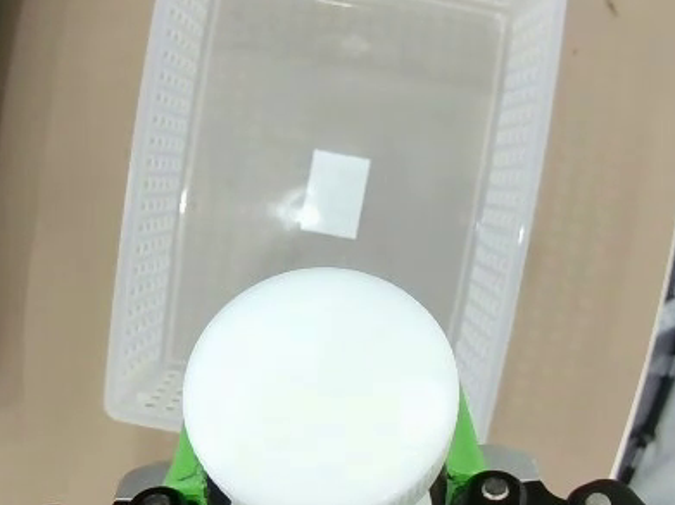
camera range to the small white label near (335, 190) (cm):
38.7
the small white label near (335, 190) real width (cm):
3.6
